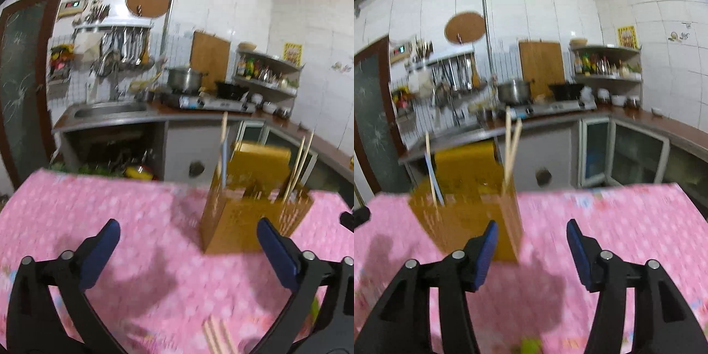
The blue-handled spoon located at (223, 161) is how far from the camera, in centimetres?
Answer: ~21.7 cm.
Q: distance between the spot at pixel (228, 178) and the blue-handled spoon located at (223, 161), in centimetres?
Answer: ~4.3 cm.
I'd like to know how much farther the spot at pixel (265, 91) is than the pink tablecloth located at (79, 218) from where the camera is. [centimetres]
Answer: ~133.5 cm.
What depth would a depth sensor at the camera report for the yellow utensil holder located at (253, 207), in centimetres?
Answer: ~18.5 cm.
The spot at pixel (158, 160) or the spot at pixel (228, 178), farther from camera?
Answer: The spot at pixel (158, 160).
